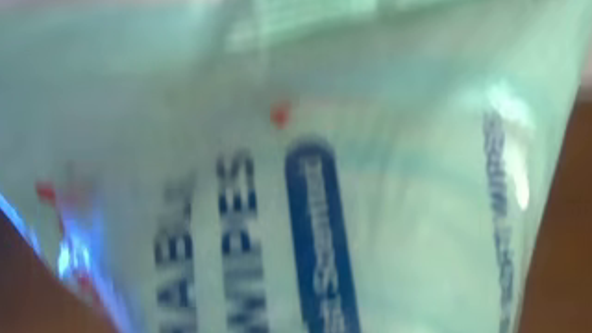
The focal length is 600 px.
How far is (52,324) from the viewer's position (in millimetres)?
286

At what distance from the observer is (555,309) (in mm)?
291

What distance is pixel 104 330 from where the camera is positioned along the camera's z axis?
0.935 feet

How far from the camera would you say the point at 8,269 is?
0.30 m

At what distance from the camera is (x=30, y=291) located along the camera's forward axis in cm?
29.3

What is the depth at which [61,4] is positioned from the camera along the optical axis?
0.762ft

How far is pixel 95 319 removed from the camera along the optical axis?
287mm

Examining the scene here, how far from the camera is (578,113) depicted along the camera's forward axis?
13.42 inches

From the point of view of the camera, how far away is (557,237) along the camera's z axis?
30.8 cm
